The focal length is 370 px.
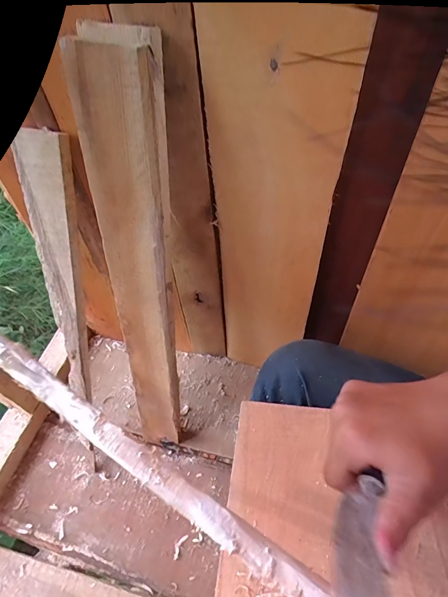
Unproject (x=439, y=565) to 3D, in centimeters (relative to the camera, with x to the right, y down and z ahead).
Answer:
(16.2, 20.0, 27.7)

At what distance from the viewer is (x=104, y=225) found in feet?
1.141

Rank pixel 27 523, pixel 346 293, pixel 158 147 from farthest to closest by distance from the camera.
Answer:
pixel 27 523, pixel 346 293, pixel 158 147

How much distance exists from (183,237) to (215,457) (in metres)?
0.338

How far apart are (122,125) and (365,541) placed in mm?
315

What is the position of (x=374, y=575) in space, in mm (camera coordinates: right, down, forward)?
(74, 137, 183)

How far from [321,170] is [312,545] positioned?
30.9cm

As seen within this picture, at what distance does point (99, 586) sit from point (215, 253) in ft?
1.463

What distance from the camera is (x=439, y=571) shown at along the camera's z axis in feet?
0.903

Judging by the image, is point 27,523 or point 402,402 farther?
point 27,523

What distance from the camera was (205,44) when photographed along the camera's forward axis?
269mm

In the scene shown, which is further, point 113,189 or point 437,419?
point 113,189

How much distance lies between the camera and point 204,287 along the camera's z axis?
0.503 m

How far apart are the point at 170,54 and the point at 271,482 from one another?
0.363 meters

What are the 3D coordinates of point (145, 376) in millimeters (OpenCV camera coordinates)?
(-100, 99, 472)

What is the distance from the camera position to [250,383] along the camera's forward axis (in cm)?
62.4

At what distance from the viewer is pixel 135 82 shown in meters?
0.262

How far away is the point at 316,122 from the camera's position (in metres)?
0.292

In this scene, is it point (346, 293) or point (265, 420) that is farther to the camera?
point (346, 293)

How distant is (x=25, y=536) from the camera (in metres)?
0.509

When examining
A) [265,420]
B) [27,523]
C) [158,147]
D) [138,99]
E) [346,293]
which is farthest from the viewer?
[27,523]

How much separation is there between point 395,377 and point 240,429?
7.15 inches

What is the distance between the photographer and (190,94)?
30.1cm
